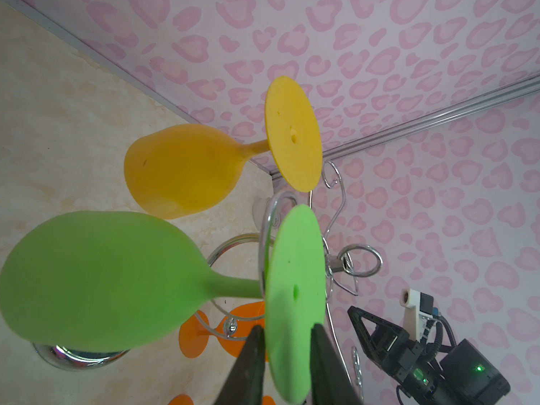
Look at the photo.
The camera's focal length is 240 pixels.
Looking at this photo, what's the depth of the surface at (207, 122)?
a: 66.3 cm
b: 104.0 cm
a
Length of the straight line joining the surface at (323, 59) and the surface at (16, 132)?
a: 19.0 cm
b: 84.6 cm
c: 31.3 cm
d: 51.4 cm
d
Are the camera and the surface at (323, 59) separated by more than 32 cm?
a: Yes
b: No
a
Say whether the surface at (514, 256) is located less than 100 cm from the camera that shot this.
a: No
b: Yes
b
